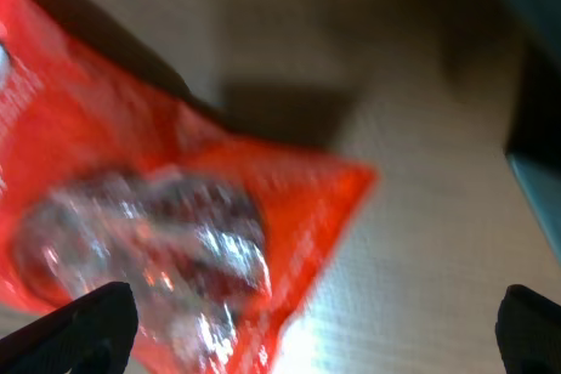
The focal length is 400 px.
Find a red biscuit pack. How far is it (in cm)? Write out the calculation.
Location: (45, 114)
Opposite edges: (37, 312), (154, 89)
Size in the image = √((154 - 37)² + (312 - 89)²) = 252 px
Actual size ≈ 8.6 cm
Distance = focal length × actual size / size in the image = 400 × 8.6 / 252 = 13.7 cm
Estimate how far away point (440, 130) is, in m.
0.155
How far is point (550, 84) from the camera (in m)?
0.151
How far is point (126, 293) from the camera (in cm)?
9.3
